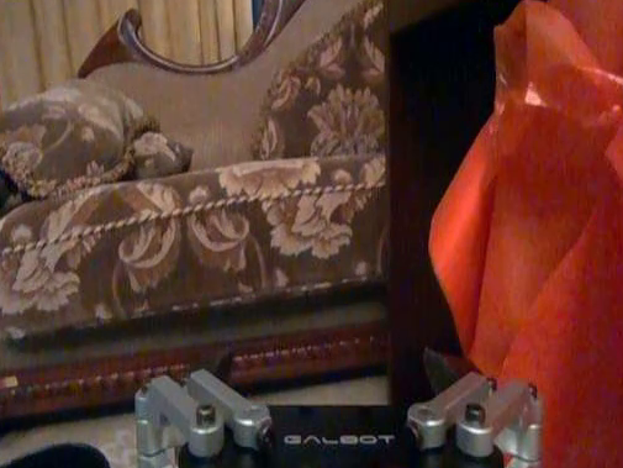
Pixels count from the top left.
1. Point 105,384 nearer to the lens than point 296,22? Format: JSON
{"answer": true}
2. Compare the depth of point 347,364 and point 195,253; which is closer to the camera? Format: JSON
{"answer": "point 195,253"}
3. What's the range from the camera to point 342,351 (cm)? Format: JSON
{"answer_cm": 105}
4. What's the additional depth of point 160,125 compared with point 376,353 (cm)? Format: JSON
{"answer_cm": 58}
5. what's the real distance point 376,353 to point 195,253
In cm, please. Format: JSON
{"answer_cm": 51}
